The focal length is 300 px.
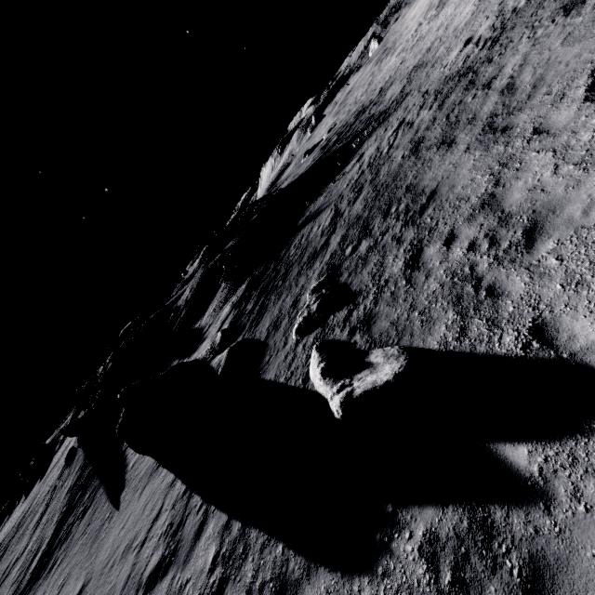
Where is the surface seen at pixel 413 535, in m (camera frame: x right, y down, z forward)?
(1.67, 3.44, 4.29)

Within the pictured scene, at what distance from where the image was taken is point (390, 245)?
380 inches

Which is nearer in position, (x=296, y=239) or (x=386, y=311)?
(x=386, y=311)

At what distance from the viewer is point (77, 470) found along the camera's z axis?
25.8 metres

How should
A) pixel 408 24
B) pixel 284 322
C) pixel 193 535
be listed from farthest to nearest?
pixel 408 24
pixel 284 322
pixel 193 535

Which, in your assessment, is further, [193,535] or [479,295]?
[193,535]

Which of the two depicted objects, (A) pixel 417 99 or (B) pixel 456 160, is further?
(A) pixel 417 99

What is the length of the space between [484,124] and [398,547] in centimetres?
1147

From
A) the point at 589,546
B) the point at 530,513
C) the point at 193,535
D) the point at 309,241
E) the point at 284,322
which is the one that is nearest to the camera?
the point at 589,546

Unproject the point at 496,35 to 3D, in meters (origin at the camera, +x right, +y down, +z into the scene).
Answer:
(8.98, -11.79, 13.40)

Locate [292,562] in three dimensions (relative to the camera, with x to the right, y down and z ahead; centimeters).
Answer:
(-10, 494, 554)

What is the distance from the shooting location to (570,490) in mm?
3359

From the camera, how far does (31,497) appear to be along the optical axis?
4594 centimetres

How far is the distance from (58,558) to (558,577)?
2546 cm

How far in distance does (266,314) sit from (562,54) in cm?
1355

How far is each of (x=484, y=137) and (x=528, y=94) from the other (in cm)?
143

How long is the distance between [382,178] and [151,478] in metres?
17.4

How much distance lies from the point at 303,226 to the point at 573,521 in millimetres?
18010

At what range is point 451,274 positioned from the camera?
682 centimetres

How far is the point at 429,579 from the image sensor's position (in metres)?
3.86

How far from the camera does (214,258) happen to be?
105 feet

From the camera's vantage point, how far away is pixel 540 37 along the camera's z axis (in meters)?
9.96

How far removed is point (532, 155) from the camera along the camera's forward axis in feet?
22.9
